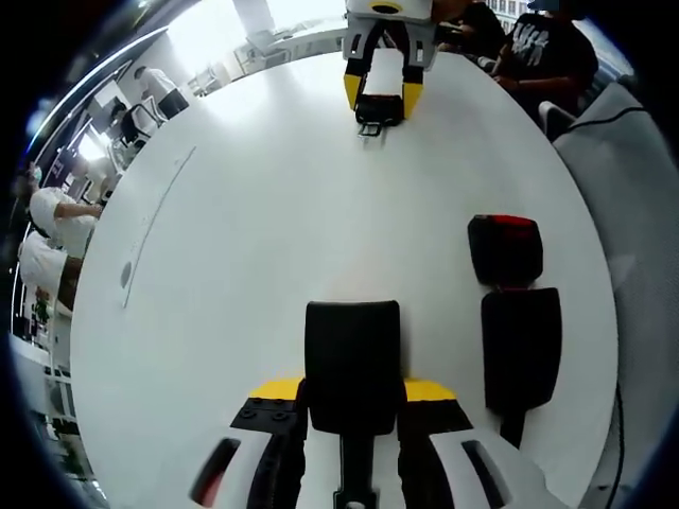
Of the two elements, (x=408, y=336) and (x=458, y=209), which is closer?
(x=408, y=336)

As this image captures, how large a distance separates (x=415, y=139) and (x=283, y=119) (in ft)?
0.602

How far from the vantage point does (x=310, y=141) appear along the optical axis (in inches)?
8.54

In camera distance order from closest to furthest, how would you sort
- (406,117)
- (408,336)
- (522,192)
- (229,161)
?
(408,336) < (522,192) < (406,117) < (229,161)

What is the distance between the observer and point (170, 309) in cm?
17.1

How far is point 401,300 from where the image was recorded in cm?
14.2

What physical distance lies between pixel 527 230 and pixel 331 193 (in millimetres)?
155

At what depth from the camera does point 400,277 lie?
148mm

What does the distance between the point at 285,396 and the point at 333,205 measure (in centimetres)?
14.4

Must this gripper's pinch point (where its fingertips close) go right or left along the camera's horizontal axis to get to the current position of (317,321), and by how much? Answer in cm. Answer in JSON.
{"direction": "left", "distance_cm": 1.9}

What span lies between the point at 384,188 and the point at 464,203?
6.8 centimetres

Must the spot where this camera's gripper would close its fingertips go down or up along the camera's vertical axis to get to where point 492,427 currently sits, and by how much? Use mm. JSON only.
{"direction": "down", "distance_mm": 47}

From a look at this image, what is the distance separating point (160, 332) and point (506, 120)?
48.9 cm

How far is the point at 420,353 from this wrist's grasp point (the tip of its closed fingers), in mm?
43

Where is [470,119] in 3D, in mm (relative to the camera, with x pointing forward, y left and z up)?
(202, -149, 186)

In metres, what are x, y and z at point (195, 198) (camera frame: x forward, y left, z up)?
(0.221, 0.191, 0.088)

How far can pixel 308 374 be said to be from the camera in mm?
97

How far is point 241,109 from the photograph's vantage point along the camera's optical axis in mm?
303

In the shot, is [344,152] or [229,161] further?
[229,161]

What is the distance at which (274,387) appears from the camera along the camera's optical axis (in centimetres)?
8.7

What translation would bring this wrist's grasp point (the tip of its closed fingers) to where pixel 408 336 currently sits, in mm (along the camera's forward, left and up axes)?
(18, -34, 16)

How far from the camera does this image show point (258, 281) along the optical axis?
0.164m

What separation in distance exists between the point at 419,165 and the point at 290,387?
195mm

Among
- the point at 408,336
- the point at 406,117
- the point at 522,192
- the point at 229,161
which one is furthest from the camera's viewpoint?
the point at 229,161

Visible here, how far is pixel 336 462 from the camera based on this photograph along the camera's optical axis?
4.25 inches

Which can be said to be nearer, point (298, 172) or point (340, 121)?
point (298, 172)

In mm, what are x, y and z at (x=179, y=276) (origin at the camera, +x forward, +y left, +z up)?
(182, 174, -7)
